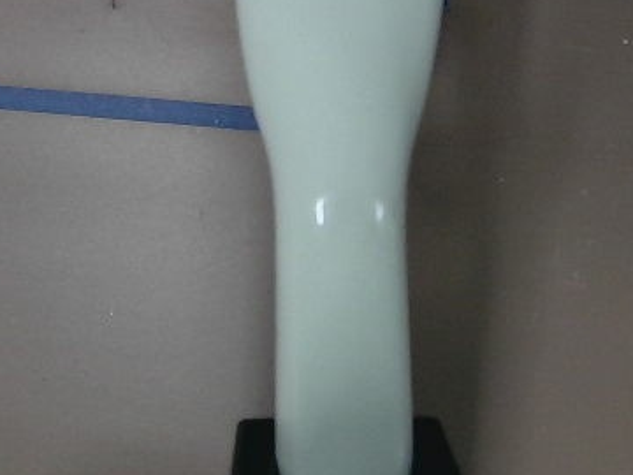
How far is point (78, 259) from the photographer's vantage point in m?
0.359

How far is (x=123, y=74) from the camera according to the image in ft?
1.090

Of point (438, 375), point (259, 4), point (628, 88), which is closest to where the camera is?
point (259, 4)

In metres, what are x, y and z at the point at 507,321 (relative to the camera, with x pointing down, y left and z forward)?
(0.036, -0.082, 0.360)

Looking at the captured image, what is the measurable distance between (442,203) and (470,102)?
1.72 inches

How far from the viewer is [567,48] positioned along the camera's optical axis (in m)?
0.323

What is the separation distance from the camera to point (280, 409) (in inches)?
5.85

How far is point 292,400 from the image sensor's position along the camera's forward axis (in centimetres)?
14.6

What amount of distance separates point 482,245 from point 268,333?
10.2 cm

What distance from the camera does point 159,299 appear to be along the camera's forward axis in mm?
363

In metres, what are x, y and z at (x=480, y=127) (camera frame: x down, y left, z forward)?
(-0.045, -0.067, 0.334)

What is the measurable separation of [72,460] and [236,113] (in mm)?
185

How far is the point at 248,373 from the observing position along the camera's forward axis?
0.373 metres

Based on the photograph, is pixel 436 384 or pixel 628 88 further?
pixel 436 384

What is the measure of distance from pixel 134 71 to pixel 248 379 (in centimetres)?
14.6

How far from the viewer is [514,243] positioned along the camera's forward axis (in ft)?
1.145

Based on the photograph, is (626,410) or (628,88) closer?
(628,88)

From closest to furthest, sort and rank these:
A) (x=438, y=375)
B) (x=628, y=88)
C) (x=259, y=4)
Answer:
(x=259, y=4) → (x=628, y=88) → (x=438, y=375)

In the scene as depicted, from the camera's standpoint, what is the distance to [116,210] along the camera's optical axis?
351 millimetres

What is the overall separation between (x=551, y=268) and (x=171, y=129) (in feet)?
0.561

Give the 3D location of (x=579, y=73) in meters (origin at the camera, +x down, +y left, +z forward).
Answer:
(-0.066, -0.105, 0.325)

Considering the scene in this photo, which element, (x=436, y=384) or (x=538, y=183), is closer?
(x=538, y=183)

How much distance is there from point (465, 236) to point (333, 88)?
215 mm
